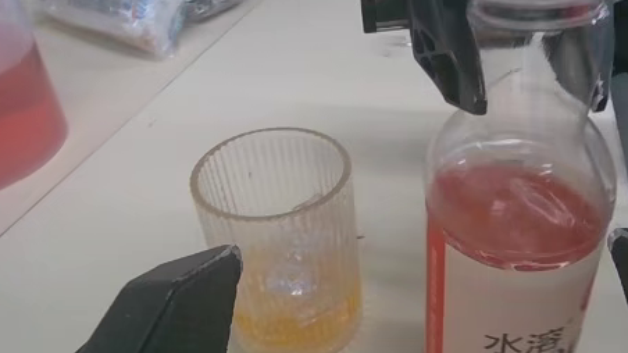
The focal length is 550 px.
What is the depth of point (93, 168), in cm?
41.1
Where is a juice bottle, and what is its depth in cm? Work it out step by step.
Pixel: (520, 177)
Edge pixels: (429, 161), (613, 170)
Span in pixels = sqrt((613 - 429)^2 + (170 - 161)^2) = 184 px
Actual span: about 5.9 cm
Distance from the camera = focal length * actual span / span in pixels = 550 * 5.9 / 184 = 17.6 cm
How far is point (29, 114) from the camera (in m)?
0.39
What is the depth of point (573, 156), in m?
0.17
